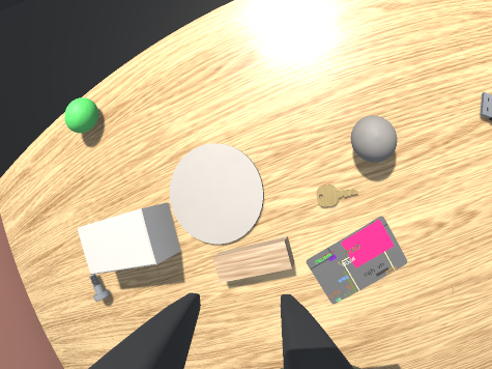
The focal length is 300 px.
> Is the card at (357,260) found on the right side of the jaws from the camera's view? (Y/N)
Y.
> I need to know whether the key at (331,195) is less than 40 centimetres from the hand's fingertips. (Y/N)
Y.
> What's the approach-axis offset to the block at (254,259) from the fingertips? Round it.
16 centimetres.
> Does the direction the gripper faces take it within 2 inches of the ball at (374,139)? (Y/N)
N.
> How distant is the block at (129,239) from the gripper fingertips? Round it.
20 centimetres.
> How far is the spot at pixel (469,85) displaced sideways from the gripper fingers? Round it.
Right 20 centimetres.
